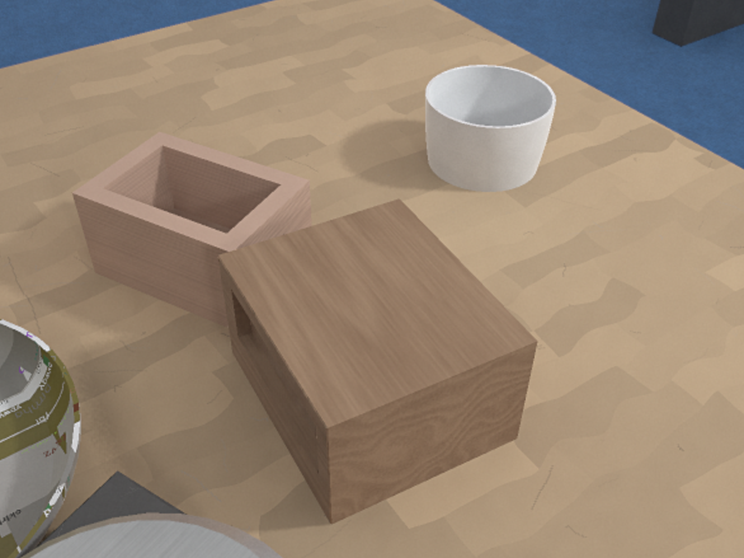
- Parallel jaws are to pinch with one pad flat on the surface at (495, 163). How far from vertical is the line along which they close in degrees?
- 84°
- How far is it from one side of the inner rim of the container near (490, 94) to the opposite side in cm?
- 6.4 cm
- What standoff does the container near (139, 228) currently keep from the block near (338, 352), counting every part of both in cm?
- 0.8 cm
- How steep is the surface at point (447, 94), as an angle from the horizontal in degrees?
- 86°
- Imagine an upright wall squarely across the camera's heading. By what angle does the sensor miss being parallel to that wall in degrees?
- 41°
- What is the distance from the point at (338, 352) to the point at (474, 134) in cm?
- 17.9 cm
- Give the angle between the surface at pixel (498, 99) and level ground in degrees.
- 85°
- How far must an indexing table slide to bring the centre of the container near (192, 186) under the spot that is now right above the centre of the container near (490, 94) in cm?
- 16.8 cm
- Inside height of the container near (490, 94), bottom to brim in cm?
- 3.5 cm
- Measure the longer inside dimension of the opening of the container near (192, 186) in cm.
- 6.5 cm
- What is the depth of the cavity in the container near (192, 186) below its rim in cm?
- 3.6 cm
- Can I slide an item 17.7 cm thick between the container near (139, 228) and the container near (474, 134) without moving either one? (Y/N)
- N
